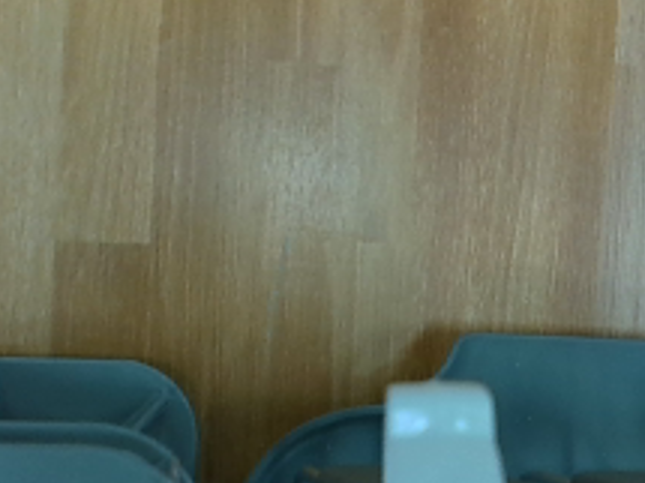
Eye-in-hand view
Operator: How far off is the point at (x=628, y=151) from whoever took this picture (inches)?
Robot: Approx. 12.0 in.
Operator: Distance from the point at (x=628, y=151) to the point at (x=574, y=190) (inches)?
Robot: Approx. 0.9 in.
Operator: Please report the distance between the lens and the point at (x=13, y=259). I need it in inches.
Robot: Approx. 10.8 in.
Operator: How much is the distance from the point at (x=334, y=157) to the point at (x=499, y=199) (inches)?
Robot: Approx. 2.2 in.
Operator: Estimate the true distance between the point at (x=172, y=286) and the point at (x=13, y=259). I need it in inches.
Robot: Approx. 1.8 in.
